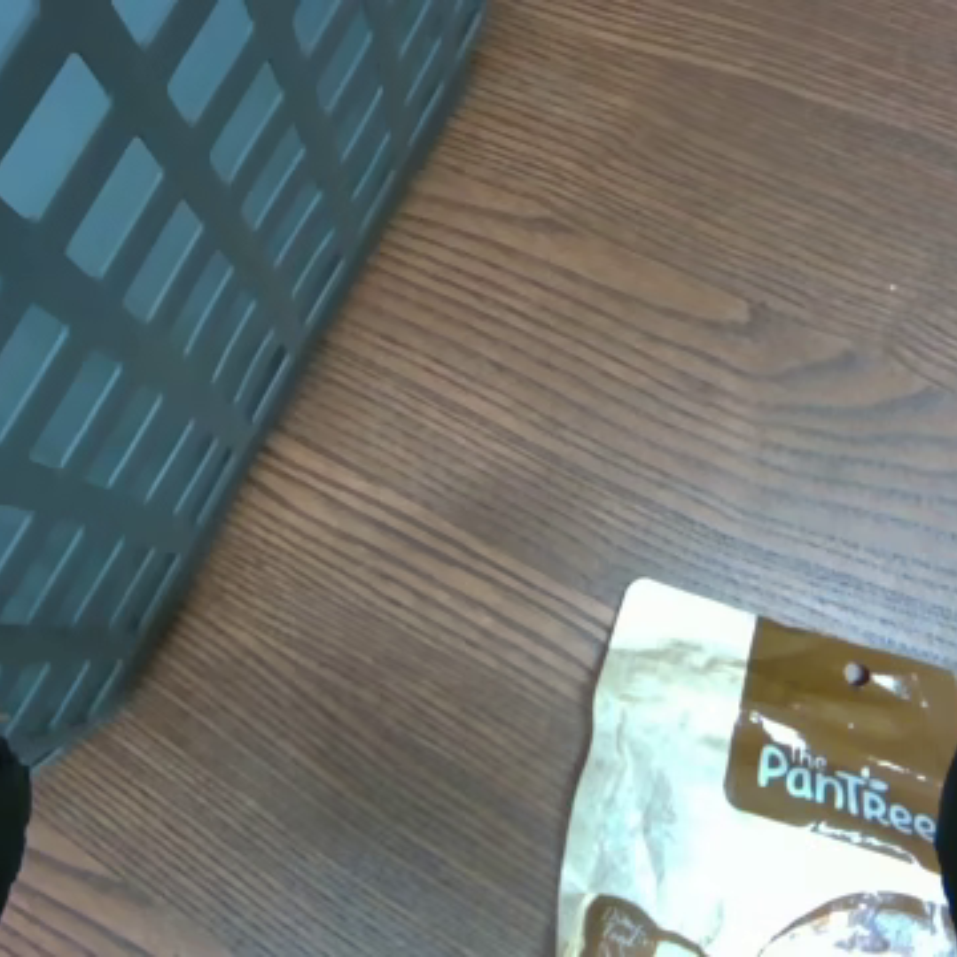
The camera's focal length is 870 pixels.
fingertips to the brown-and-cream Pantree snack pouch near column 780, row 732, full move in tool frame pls Measured from the fingertips in gripper coordinates, the brown-and-cream Pantree snack pouch near column 780, row 732 lies 9.6 centimetres right, 11.4 centimetres down and 13.4 centimetres forward.
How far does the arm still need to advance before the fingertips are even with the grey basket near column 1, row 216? The grey basket near column 1, row 216 lies ahead of the gripper tips, along the gripper axis, by 7.3 centimetres.
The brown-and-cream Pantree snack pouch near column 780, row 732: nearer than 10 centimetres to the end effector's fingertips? No.
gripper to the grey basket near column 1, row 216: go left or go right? To reach the grey basket near column 1, row 216, the hand has to go left.
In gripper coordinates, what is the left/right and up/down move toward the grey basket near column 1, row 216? In the end effector's frame, pointing the fingers straight at the grey basket near column 1, row 216 calls for a shift of 7.5 centimetres left and 5.0 centimetres up.
